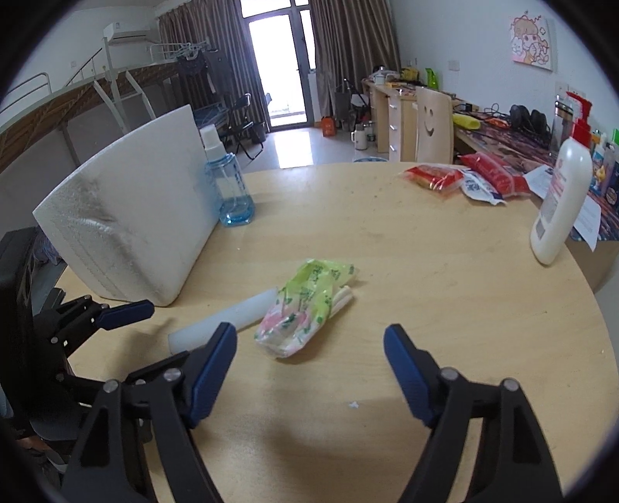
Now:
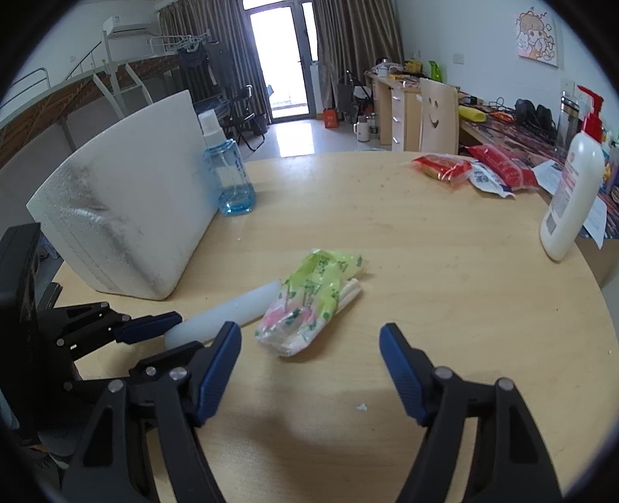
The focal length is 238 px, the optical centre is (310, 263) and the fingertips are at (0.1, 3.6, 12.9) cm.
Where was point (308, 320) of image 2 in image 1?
[302, 323]
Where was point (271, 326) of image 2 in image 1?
[269, 330]
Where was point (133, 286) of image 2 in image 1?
[138, 294]
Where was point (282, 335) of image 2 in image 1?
[279, 338]
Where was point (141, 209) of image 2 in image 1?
[147, 220]
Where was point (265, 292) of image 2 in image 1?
[263, 299]
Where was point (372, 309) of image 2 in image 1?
[363, 314]
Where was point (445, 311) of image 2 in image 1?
[434, 315]
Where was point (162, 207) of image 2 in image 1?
[166, 219]
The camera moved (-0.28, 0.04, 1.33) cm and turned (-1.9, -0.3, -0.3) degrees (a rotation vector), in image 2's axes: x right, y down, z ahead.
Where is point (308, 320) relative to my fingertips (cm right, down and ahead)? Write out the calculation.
Match in image 1: (302, 323)
Lens distortion: small
With the camera's turn undone = (302, 323) rotated by (1.9, 0.3, 0.3) degrees = (303, 315)
Shift in x = 303 − 308 = -5 px, too small to triangulate
Depth ≈ 13.5 cm
Right of the camera = (x − centre x) × depth / focal length = (308 − 310) × 13.5 / 238 = -0.1 cm
Down from the camera = (y − centre y) × depth / focal length = (320 − 263) × 13.5 / 238 = 3.2 cm
From the fingertips = (right, down, depth) − fingertips = (-0.1, 3.2, 13.5) − (0.1, 3.6, 12.9) = (-0.2, -0.4, 0.6) cm
Between the fingers? maybe
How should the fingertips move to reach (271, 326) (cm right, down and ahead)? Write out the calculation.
Match in image 1: (269, 330)
Lens distortion: small
With the camera's turn undone = (269, 330) rotated by (1.9, 0.3, 0.3) degrees = (270, 321)
Shift in y = 321 − 326 = -5 px, too small to triangulate
Depth ≈ 13.6 cm
Right of the camera = (x − centre x) × depth / focal length = (271 − 310) × 13.6 / 238 = -2.2 cm
Down from the camera = (y − centre y) × depth / focal length = (326 − 263) × 13.6 / 238 = 3.6 cm
From the fingertips = (right, down, depth) − fingertips = (-2.2, 3.6, 13.6) − (0.1, 3.6, 12.9) = (-2.3, 0.0, 0.7) cm
Between the fingers? maybe
